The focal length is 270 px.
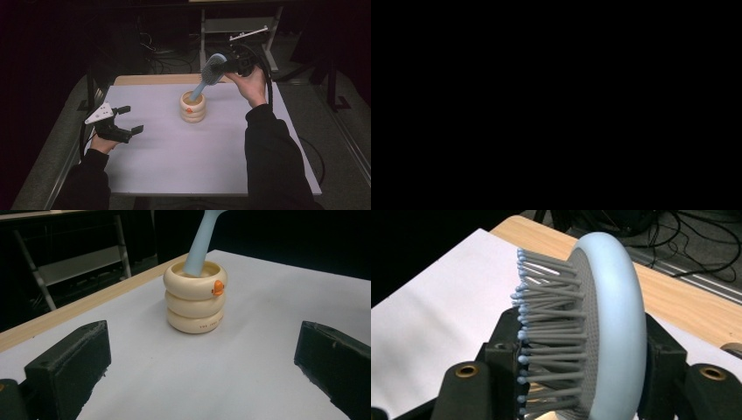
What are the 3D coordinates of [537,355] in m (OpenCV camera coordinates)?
(-0.006, 0.012, 0.080)

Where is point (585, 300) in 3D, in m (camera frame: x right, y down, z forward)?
(0.009, -0.005, 0.085)

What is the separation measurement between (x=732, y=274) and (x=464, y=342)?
50.33 inches

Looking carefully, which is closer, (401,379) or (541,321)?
(541,321)

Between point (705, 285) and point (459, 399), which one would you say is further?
point (705, 285)

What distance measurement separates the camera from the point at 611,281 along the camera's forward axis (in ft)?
0.25

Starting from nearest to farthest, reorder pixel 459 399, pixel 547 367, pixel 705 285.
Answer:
1. pixel 459 399
2. pixel 547 367
3. pixel 705 285

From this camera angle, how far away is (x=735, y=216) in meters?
1.45

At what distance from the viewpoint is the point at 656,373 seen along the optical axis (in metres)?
0.08

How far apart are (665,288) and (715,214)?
136.2cm

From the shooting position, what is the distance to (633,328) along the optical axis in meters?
0.07

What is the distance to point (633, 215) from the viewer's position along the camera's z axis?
1.43 m

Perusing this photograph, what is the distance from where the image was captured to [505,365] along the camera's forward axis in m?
0.07

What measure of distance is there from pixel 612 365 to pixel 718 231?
5.390 feet

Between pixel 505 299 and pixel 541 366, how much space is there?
397 mm

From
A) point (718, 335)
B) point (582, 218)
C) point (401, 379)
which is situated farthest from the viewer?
point (582, 218)

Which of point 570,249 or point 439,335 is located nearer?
point 439,335

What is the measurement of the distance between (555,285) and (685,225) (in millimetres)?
1645

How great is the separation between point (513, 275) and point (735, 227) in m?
1.41

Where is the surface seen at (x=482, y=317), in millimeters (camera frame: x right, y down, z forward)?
(-127, 4, 450)

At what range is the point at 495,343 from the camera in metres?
0.08

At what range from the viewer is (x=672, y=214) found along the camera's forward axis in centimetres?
156.4

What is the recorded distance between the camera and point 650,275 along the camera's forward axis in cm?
46.4
